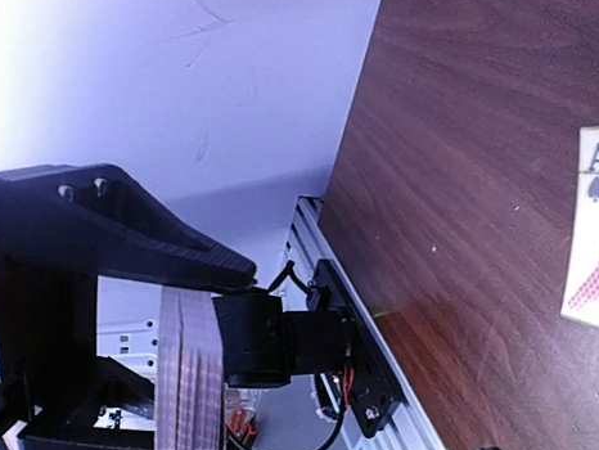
Q: How far into the scene is the point at <237, 80>, counting from the camera? Answer in inches. Number only.
A: 18.8
Q: Depth comparison between the point at <347, 179> and the point at <590, 394>: which is farther?
A: point at <347, 179>
Q: Does the camera see the point at <431, 187> at a greater distance than the point at <510, 73>? Write 1 for yes and 0 for no.
A: 1
